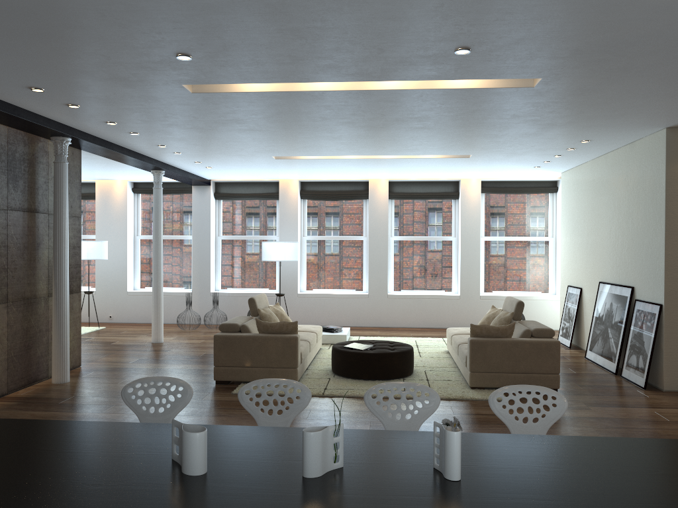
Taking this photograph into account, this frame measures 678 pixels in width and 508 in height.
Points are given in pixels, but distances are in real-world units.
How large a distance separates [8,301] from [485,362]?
5.28 meters

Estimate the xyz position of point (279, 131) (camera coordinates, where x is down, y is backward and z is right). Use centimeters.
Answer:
(-146, -698, -71)

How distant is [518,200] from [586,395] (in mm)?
6266

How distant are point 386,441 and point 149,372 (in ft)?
18.4

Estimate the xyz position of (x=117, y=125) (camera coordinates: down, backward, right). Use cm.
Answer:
(-147, -669, -252)

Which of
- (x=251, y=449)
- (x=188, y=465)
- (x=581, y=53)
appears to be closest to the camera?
(x=188, y=465)

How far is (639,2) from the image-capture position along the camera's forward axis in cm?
330

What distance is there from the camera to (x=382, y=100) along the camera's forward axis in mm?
5488

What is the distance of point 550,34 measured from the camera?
3.79 meters

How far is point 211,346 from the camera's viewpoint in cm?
955

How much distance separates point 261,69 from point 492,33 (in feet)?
5.84

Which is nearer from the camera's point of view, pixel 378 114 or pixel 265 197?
pixel 378 114

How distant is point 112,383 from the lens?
6.92m

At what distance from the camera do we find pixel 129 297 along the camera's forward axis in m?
12.4

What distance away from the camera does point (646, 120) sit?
20.6 ft

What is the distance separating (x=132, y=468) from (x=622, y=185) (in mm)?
7451

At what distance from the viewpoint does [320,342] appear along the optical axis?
356 inches

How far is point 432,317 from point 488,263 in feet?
5.32

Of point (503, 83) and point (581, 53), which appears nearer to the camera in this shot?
point (581, 53)

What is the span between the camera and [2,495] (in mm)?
2072

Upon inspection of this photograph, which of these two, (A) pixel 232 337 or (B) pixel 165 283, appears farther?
(B) pixel 165 283

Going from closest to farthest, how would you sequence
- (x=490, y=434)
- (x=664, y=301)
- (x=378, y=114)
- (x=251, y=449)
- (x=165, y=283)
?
(x=251, y=449) < (x=490, y=434) < (x=378, y=114) < (x=664, y=301) < (x=165, y=283)

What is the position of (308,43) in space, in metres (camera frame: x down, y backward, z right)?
(-1.43, -3.97, -0.20)
